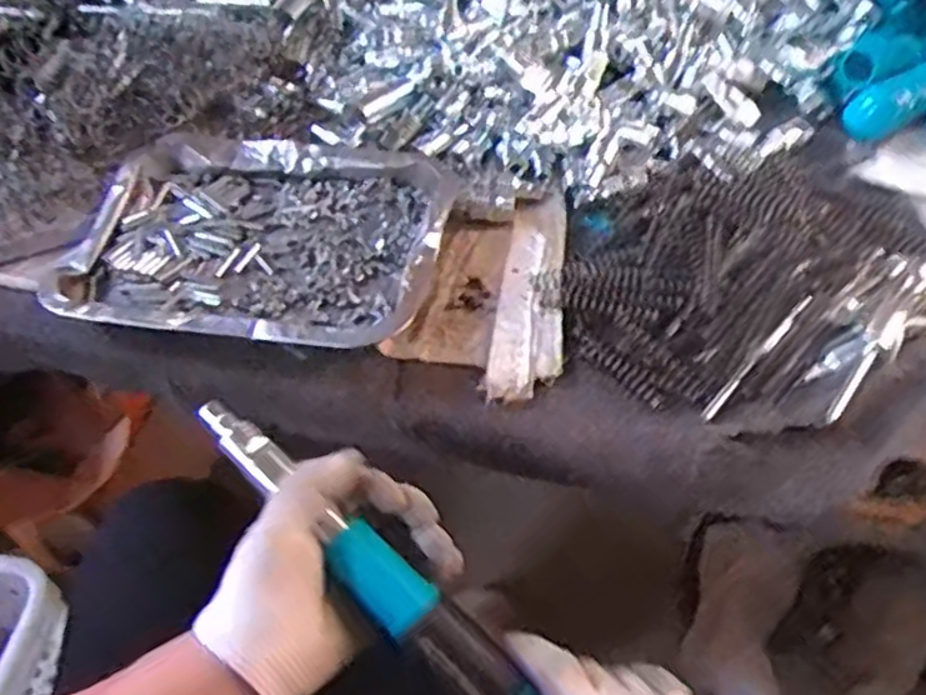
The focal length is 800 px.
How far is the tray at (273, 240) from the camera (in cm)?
55.7
